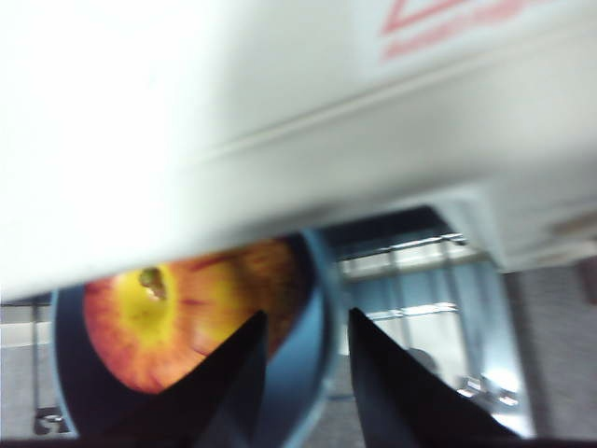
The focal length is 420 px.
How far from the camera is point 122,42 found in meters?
0.059

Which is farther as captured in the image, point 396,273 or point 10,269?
point 396,273

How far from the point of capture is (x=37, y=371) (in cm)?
36.0

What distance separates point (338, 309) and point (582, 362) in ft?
0.467

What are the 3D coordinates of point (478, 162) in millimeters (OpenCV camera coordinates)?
(17, -6, 41)

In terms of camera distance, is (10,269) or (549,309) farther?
(549,309)

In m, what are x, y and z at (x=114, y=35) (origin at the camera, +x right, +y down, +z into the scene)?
(-0.027, -0.027, 0.060)

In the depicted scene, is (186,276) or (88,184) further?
(186,276)

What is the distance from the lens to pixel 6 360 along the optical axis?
15.02 inches

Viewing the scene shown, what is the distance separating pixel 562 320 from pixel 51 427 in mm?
378

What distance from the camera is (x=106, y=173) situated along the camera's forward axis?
5.8 cm

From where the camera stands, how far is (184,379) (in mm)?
84

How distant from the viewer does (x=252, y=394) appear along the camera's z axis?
0.332ft

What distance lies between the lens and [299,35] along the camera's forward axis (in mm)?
47

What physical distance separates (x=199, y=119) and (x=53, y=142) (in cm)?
2.8

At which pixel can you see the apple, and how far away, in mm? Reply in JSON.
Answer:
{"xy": [177, 316], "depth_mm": 129}

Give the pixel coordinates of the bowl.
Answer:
(317,327)

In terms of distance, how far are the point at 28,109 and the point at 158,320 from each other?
0.081 metres

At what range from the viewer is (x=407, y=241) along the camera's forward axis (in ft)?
0.668
